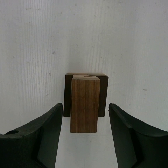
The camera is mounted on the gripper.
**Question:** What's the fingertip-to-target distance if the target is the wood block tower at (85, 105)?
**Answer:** 0.4 cm from the fingertips.

